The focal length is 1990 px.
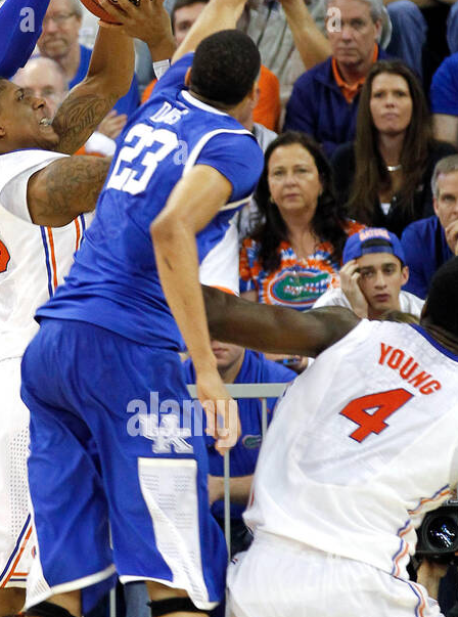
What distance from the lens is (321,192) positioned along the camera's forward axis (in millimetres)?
9919

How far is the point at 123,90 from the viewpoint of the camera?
7.08m

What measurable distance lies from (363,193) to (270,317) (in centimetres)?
429

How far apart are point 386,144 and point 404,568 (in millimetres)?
4485

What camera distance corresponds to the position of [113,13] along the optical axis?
21.5ft

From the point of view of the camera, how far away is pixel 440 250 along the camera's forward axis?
32.4ft

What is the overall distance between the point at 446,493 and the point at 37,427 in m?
1.32

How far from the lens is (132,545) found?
605 centimetres

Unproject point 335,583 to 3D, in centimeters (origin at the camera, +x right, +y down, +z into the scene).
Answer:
(32, 82, 594)

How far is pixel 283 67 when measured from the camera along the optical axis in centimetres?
1152

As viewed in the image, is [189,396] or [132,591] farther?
[132,591]

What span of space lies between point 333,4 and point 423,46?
0.75m

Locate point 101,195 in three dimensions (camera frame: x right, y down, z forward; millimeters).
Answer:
(-415, -365, 6515)

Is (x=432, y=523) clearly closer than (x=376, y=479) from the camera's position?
No

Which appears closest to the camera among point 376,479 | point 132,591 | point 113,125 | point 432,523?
point 376,479

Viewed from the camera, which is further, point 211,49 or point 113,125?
point 113,125

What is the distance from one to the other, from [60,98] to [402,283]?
2.45 meters

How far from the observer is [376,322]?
6.29 meters

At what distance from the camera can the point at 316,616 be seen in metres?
5.94

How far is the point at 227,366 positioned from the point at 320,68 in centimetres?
247

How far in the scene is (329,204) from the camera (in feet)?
32.6

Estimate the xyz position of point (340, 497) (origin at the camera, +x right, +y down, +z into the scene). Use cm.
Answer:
(34, 58, 605)

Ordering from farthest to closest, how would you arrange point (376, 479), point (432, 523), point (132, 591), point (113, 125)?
point (113, 125) > point (132, 591) > point (432, 523) > point (376, 479)
